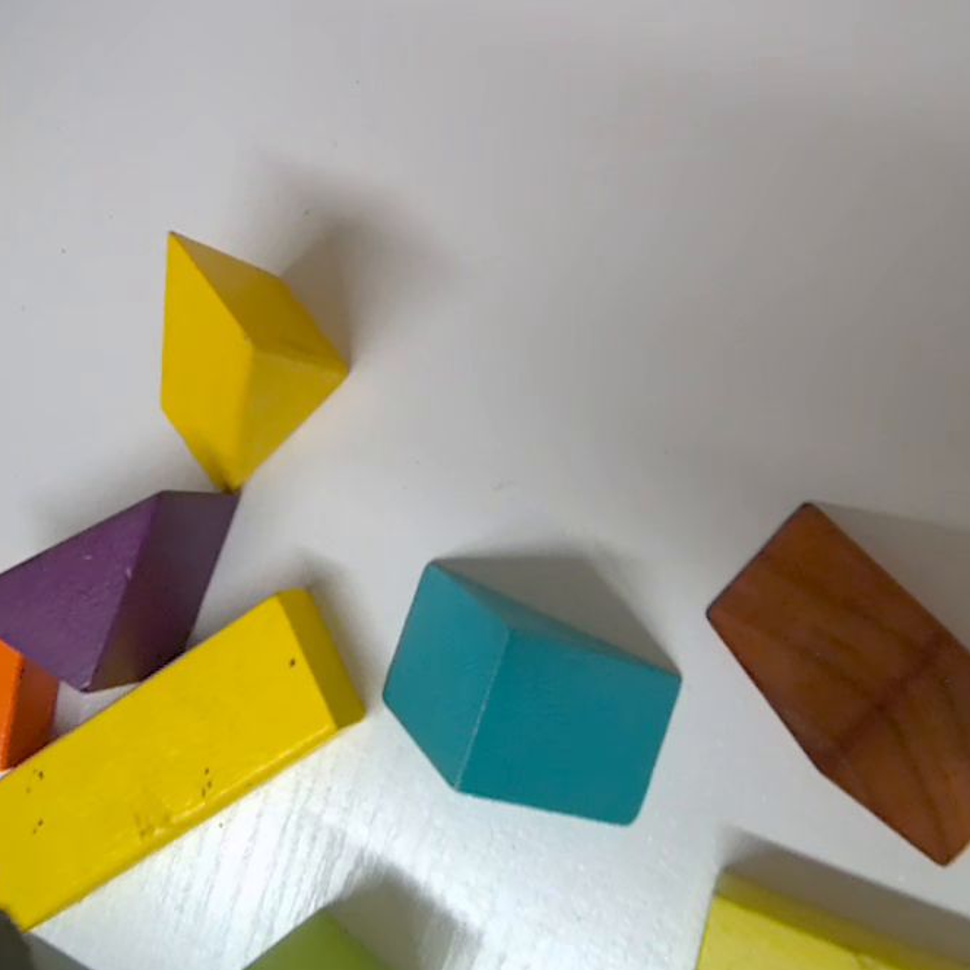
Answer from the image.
Q1. Please tell me the depth of the teal block at pixel [522, 701] as seen from the camera. Answer in a sentence.
A1. From the lens, the teal block at pixel [522, 701] is about 0.177 m away.

Q2. wondering how long the teal block at pixel [522, 701] is
Answer in a sentence.
A2. At full length, the teal block at pixel [522, 701] measures close to 0.055 m.

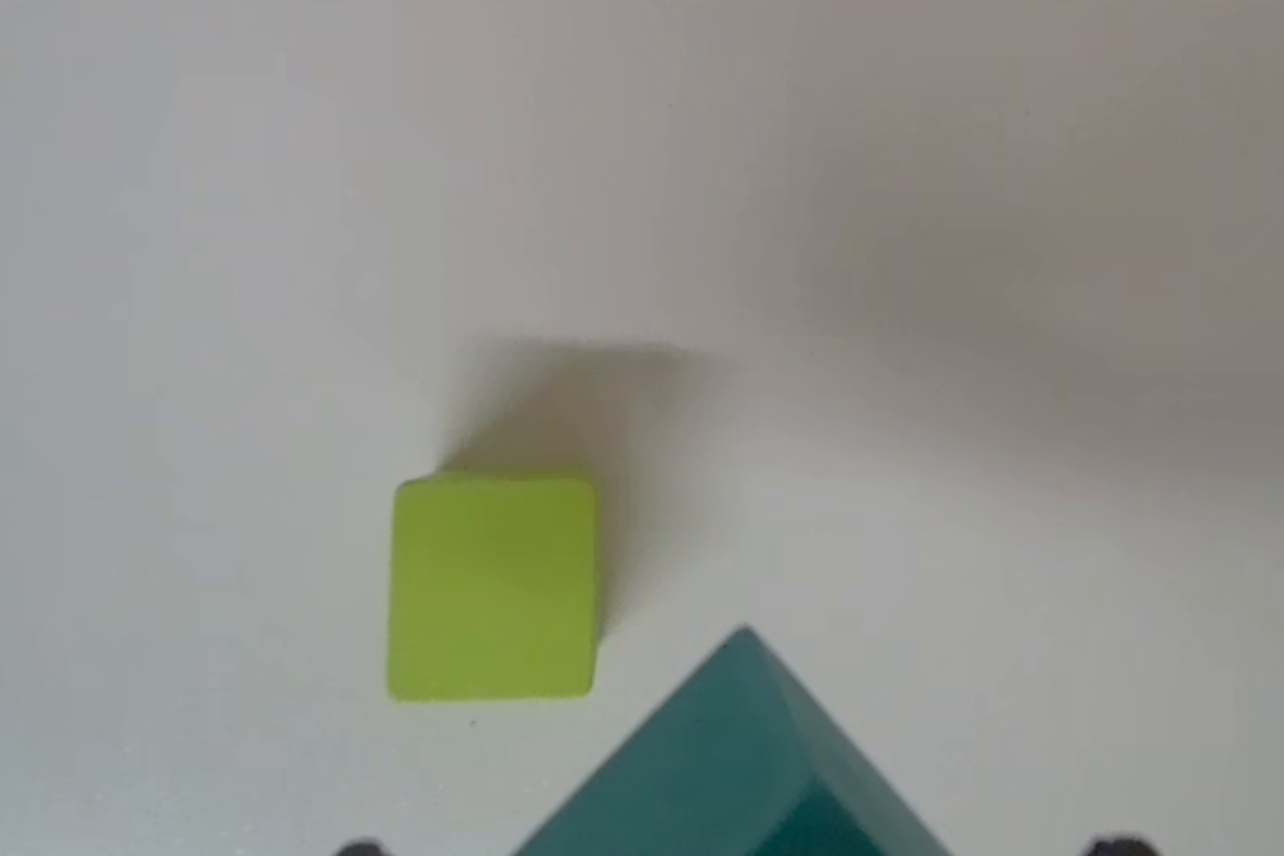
Q3. Please tell me the depth of the light green cube at pixel [494, 542] as seen from the camera. Answer in a sentence.
A3. From the lens, the light green cube at pixel [494, 542] is about 0.166 m away.

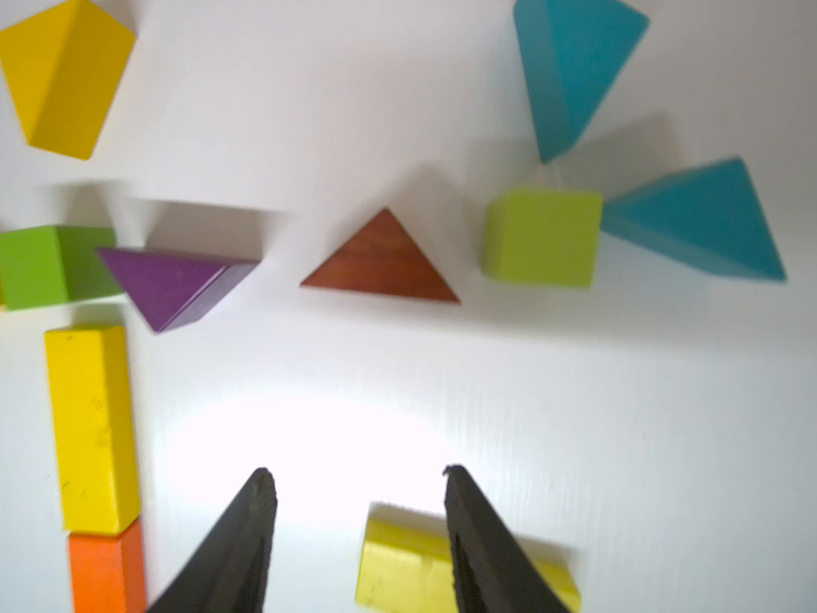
Q4. Please tell me the depth of the teal block at pixel [693, 217] as seen from the camera. Answer in a sentence.
A4. From the lens, the teal block at pixel [693, 217] is about 0.125 m away.

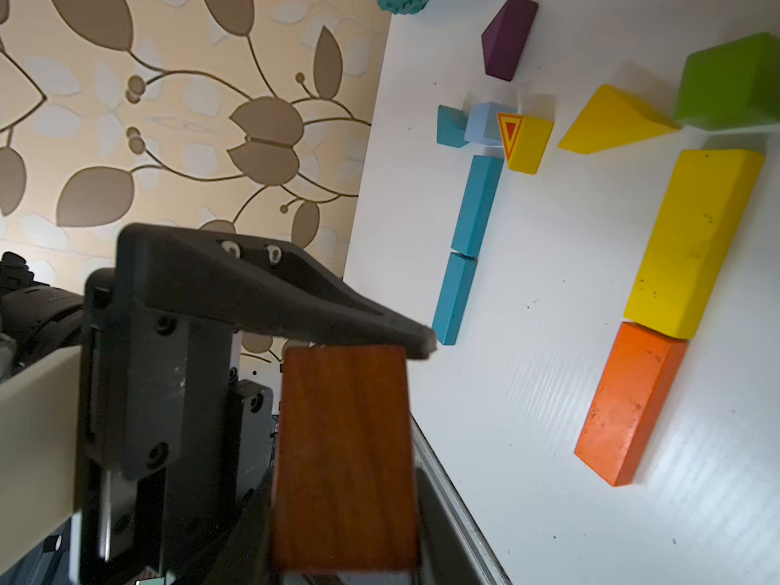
Q5. Please tell me the depth of the brown block at pixel [351, 517] as seen from the camera. Answer in a sentence.
A5. From the lens, the brown block at pixel [351, 517] is about 0.074 m away.

